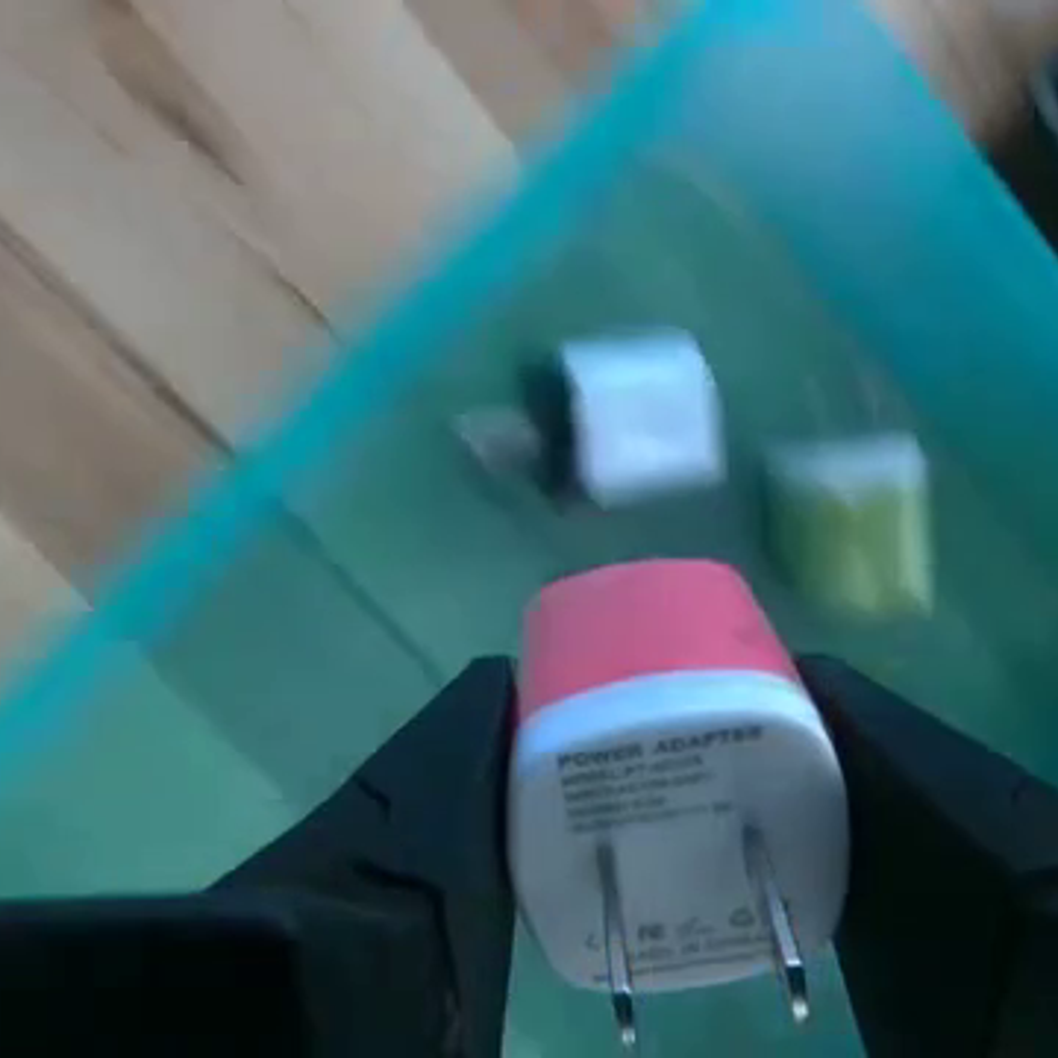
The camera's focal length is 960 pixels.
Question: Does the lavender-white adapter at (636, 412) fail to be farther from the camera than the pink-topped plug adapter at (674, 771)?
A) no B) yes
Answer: A)

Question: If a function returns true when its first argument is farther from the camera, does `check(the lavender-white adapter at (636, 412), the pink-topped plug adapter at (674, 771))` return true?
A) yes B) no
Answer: A)

